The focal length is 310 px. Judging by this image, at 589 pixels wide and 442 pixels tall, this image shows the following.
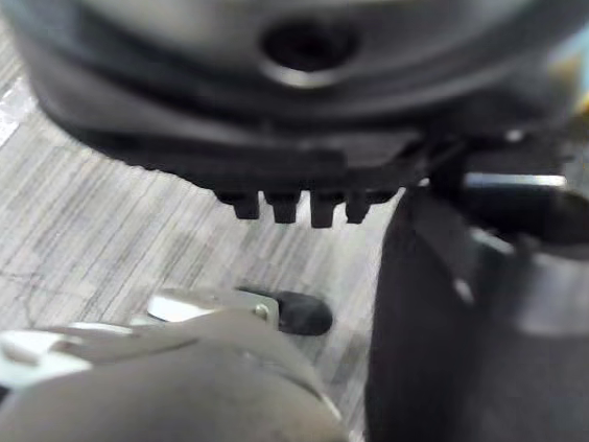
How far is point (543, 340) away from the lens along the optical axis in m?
0.033

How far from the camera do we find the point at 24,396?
0.085 meters

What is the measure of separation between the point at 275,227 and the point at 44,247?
41.5 cm

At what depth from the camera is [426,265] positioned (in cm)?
4.2

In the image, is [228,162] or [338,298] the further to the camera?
[338,298]

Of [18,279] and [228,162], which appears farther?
[18,279]

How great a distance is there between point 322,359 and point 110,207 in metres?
0.485

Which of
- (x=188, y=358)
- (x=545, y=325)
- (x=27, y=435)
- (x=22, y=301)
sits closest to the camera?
(x=545, y=325)

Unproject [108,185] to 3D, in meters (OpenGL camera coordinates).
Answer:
(-0.342, 0.065, -0.579)

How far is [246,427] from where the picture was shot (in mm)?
98

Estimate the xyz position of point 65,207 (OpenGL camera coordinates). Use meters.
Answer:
(-0.416, 0.024, -0.570)

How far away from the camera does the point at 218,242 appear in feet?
1.922

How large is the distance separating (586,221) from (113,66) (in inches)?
2.55

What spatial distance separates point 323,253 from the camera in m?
0.599

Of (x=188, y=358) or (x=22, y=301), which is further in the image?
(x=22, y=301)

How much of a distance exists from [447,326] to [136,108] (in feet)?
0.168

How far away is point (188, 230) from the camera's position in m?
0.583

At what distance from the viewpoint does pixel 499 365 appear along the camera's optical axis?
3.4cm

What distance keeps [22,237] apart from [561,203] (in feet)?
2.417

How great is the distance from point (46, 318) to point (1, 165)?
0.946ft

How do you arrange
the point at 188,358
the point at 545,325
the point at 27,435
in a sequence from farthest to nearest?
the point at 188,358
the point at 27,435
the point at 545,325

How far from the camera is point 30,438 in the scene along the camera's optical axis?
7.1 centimetres

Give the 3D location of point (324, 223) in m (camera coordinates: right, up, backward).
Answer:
(0.012, -0.001, -0.128)
